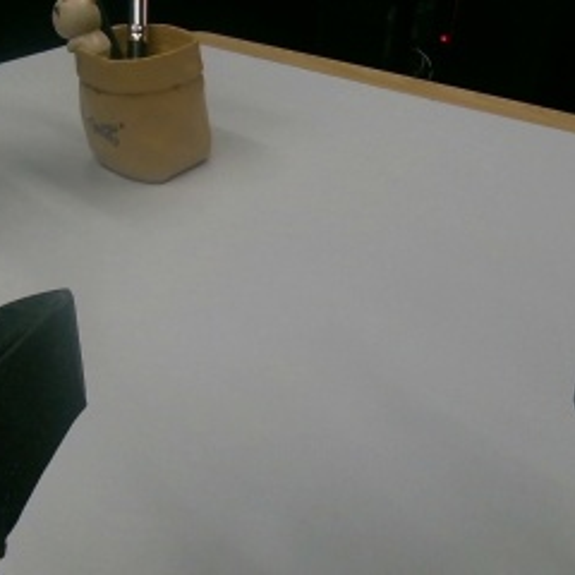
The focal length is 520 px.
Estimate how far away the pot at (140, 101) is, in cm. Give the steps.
True size ≈ 7.4 cm
Opposite edges: (138, 57), (152, 183)
Size in the image = √((152 − 138)² + (183 − 57)²) = 127 px
Distance from the camera = focal length × true size / size in the image = 520 × 7.4 / 127 = 30.3 cm
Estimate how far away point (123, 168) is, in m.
0.330
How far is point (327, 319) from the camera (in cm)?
23.3
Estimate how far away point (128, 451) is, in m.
0.183
